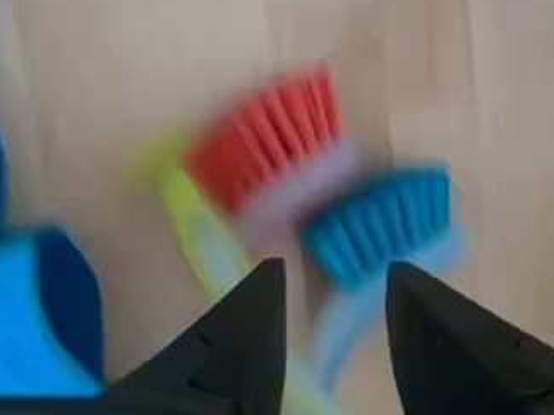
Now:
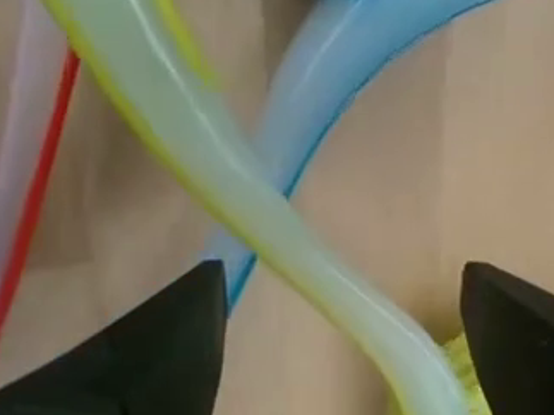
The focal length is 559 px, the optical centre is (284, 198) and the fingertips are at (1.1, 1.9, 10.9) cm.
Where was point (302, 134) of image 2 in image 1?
[337, 357]
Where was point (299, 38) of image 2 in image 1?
[325, 305]
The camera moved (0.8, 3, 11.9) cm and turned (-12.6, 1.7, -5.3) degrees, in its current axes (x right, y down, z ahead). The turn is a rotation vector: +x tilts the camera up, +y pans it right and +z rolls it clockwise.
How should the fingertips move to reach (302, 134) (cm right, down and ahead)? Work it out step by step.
Match in image 1: (337, 357)
Lens distortion: small
Without the rotation = (337, 357) rotated by (12.6, -1.7, 5.3) degrees = (310, 233)
Shift in y = 233 - 134 = 99 px
Pixels from centre = 233 - 198 = 35 px
Depth = (focal length * move down - pixels from centre * move ahead) / shift = (559 * 3 - 35 * 11.9) / 99 = (1677 - 416.5) / 99 = 1260.5 / 99 = 12.7 cm
Right of the camera = (x - centre x) * depth / focal length = (302 - 284) * 12.7 / 559 = 0.4 cm
Down from the camera = (y - centre y) * depth / focal length = (134 - 198) * 12.7 / 559 = -1.5 cm
From the fingertips = (right, down, depth) - fingertips = (0.4, -1.5, 12.7) - (1.1, 1.9, 10.9) = (-0.7, -3.4, 1.8) cm
Between the fingers? no
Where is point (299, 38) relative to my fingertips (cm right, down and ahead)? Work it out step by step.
Match in image 1: (325, 305)
Lens distortion: small
Without the rotation = (325, 305) rotated by (12.6, -1.7, 5.3) degrees = (304, 183)
Shift in y = 183 - 38 = 145 px
Pixels from centre = 183 - 198 = -15 px
Depth = (focal length * move down - pixels from centre * move ahead) / shift = (559 * 3 - (-15) * 11.9) / 145 = (1677 - (-178.5)) / 145 = 1855.5 / 145 = 12.8 cm
Right of the camera = (x - centre x) * depth / focal length = (299 - 284) * 12.8 / 559 = 0.3 cm
Down from the camera = (y - centre y) * depth / focal length = (38 - 198) * 12.8 / 559 = -3.7 cm
From the fingertips = (right, down, depth) - fingertips = (0.3, -3.7, 12.8) - (1.1, 1.9, 10.9) = (-0.8, -5.6, 1.9) cm
Between the fingers? no
